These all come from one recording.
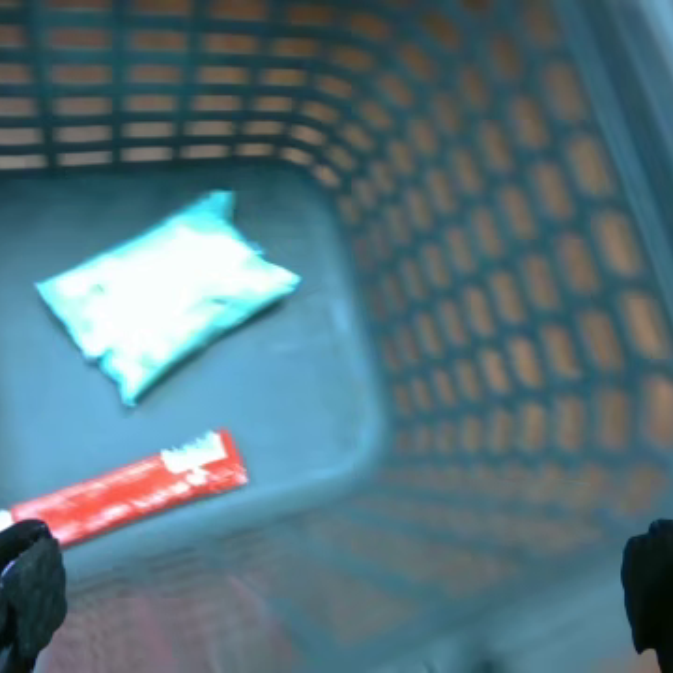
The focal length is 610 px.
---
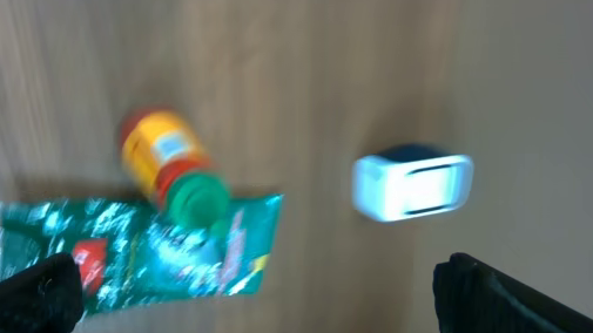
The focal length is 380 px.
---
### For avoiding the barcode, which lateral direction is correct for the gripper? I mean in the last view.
right

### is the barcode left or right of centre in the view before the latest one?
left

